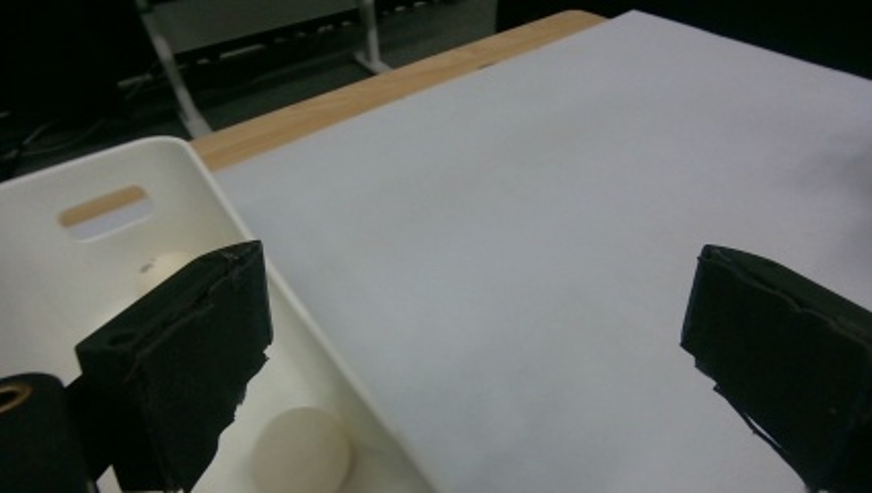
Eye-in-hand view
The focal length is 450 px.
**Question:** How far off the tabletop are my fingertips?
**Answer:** approximately 13.3 centimetres

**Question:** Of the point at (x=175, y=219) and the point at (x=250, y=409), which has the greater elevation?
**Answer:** the point at (x=175, y=219)

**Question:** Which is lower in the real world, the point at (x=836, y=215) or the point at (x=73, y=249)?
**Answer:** the point at (x=836, y=215)

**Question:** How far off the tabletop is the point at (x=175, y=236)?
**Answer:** approximately 3.5 centimetres

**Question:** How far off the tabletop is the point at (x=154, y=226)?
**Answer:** approximately 4.4 centimetres

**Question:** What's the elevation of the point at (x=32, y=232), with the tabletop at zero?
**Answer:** approximately 6.6 centimetres

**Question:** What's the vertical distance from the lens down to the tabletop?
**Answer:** approximately 21.8 centimetres

